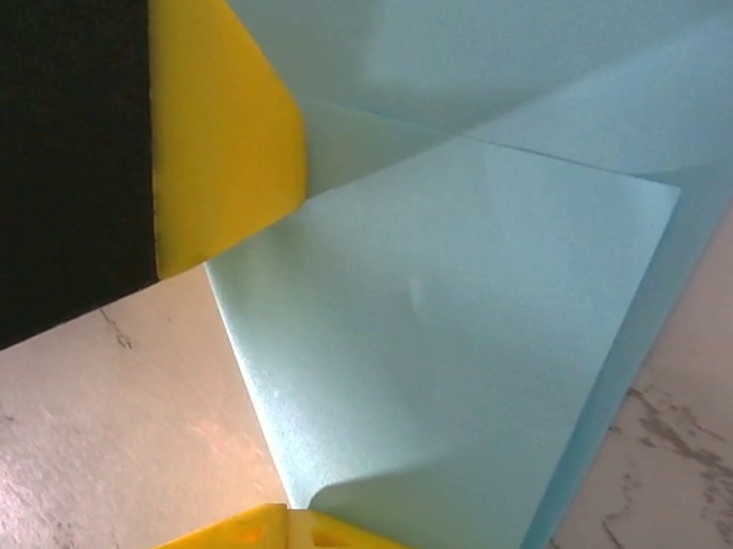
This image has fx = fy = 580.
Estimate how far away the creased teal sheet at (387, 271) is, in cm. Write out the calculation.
Actual size: about 7.0 cm
Opposite edges: (211, 271), (689, 271)
Apparent size = 689 - 211 = 478 px
Distance = focal length * actual size / apparent size = 580 * 7.0 / 478 = 8.5 cm
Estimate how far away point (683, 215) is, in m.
0.071
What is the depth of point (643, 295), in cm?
7.3
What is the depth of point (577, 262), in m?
0.076
